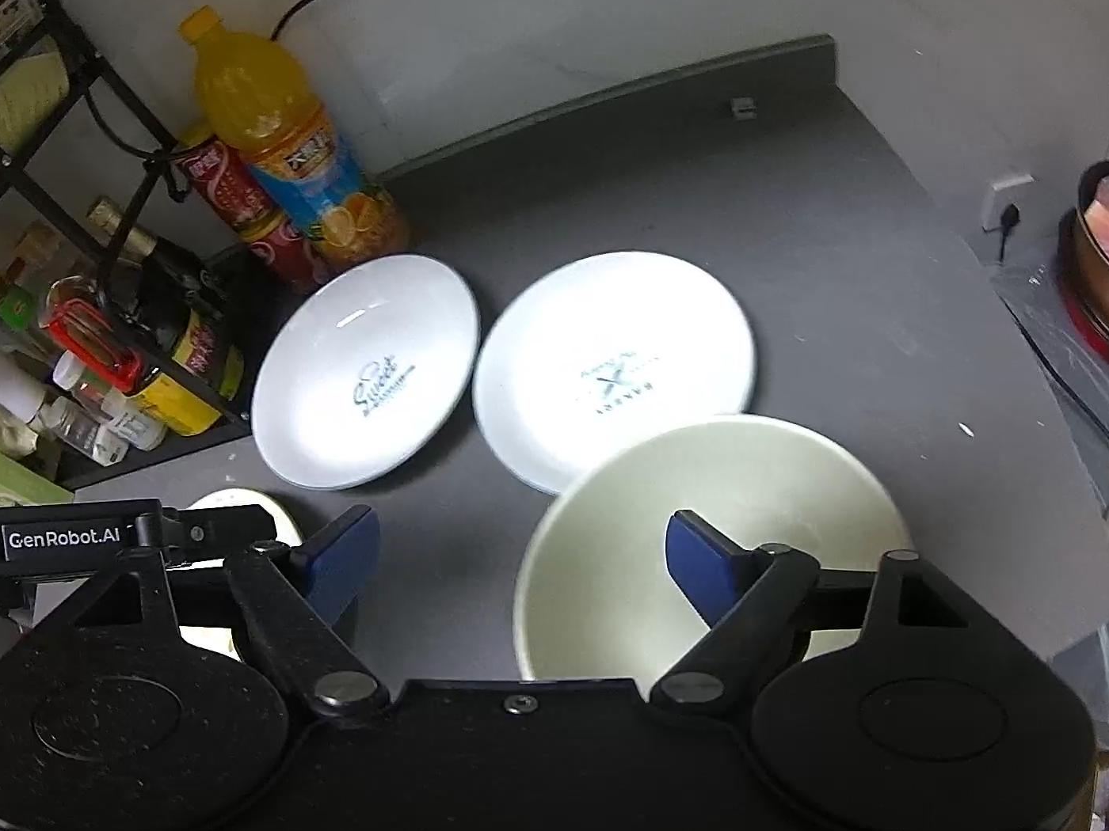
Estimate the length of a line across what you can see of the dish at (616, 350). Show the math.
Actual span ≈ 17.2 cm
Edges: (477, 417), (735, 300)
Span in pixels = sqrt((735 - 477)^2 + (417 - 300)^2) = 283 px
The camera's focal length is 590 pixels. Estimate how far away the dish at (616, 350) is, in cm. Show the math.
Distance from the camera = focal length * actual span / span in pixels = 590 * 17.2 / 283 = 35.9 cm
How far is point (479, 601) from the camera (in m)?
0.326
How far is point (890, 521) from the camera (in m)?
0.179
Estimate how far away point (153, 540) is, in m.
0.141
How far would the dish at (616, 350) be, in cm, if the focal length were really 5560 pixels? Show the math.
Distance from the camera = focal length * actual span / span in pixels = 5560 * 17.2 / 283 = 337.9 cm
